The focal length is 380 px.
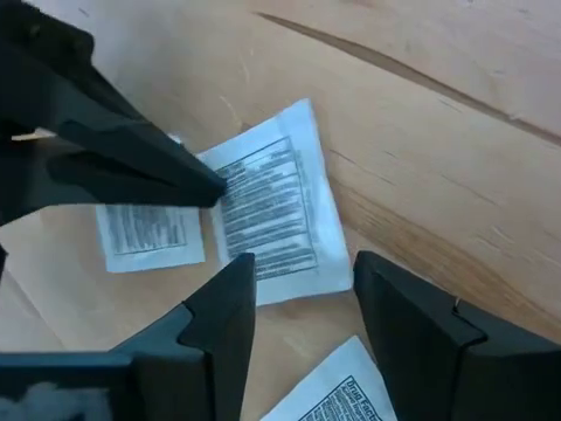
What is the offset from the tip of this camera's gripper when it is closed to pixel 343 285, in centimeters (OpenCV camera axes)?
(0.6, 0.1, -1.0)

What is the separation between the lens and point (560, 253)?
0.252ft

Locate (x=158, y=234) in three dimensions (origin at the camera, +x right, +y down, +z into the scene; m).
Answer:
(-0.042, 0.008, 0.131)

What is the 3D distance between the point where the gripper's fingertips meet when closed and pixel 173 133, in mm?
66

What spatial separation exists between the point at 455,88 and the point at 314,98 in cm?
3.4

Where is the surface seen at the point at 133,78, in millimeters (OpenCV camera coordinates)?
(-52, -47, 135)

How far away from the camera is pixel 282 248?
106mm

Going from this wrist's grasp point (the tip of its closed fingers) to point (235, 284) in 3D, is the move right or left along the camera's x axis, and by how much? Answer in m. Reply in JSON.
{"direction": "left", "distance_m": 0.020}

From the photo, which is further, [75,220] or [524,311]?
[75,220]

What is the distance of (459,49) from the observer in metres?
0.085

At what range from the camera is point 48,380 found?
3.3 centimetres

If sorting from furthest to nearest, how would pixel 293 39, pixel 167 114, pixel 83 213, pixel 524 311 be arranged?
pixel 83 213 > pixel 167 114 > pixel 293 39 > pixel 524 311

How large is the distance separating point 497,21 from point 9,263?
21.2 centimetres

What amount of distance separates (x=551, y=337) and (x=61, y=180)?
0.413 ft

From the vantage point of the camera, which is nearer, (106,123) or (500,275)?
(500,275)

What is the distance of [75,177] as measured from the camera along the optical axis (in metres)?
0.107

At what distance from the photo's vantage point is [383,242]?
0.309ft

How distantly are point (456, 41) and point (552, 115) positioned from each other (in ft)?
0.084

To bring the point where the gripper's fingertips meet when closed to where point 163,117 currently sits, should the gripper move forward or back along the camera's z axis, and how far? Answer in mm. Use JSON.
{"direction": "forward", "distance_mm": 20}

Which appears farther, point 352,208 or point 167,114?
point 167,114

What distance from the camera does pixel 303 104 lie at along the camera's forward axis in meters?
0.103

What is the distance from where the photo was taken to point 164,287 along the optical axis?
0.131 metres

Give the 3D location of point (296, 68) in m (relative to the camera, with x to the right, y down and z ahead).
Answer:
(0.004, -0.039, 0.104)

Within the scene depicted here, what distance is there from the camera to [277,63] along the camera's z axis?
10.7 cm

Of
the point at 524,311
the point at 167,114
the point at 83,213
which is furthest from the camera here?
the point at 83,213
